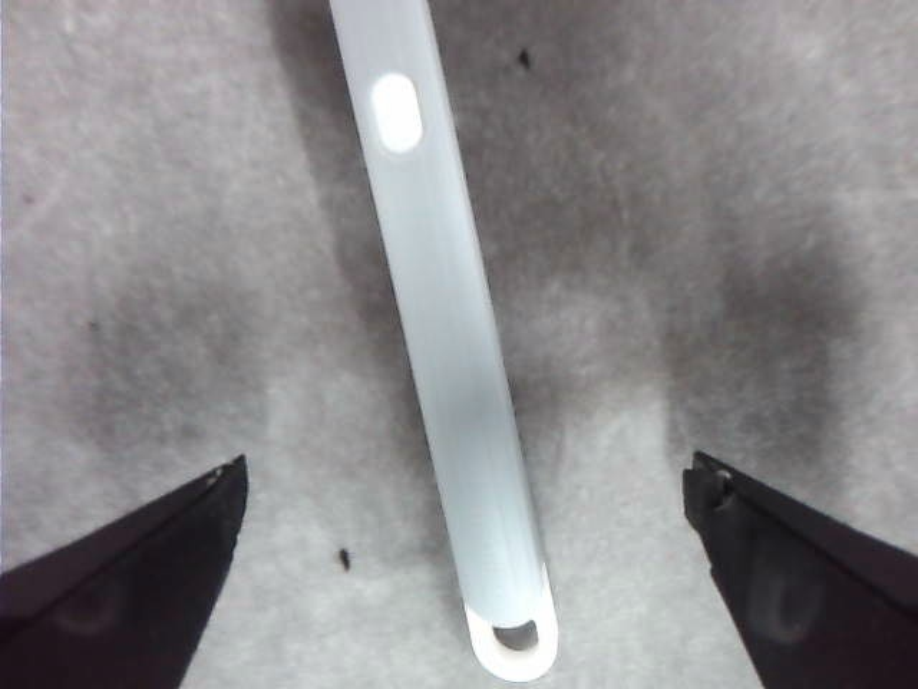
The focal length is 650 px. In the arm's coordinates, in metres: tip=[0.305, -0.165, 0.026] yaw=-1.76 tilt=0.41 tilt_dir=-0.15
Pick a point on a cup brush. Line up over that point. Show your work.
Cup brush: at (448, 359)
Going straight down, the gripper lands at: (469, 475)
Gap right in the image ≈ -0.004 m
Gap up in the image ≈ 0.024 m
Image right, in the arm's axes = (cos(yaw), sin(yaw)) = (cos(-1.76), sin(-1.76)) = (-0.188, -0.982)
Image up, in the arm's axes = (-sin(yaw), cos(yaw)) = (0.982, -0.188)
Move = gap right × image right + gap up × image up = -0.004 × (-0.188, -0.982) + 0.024 × (0.982, -0.188) = (0.024, -0.001) m
New position = tip + move = (0.305, -0.165) + (0.024, -0.001) = (0.329, -0.166) m
Length of the move = √(0.024² + (-0.001)²) = 0.024 m
Lined up before the move (within 0.02 m)? 0.024 ≥ 0.02, so no
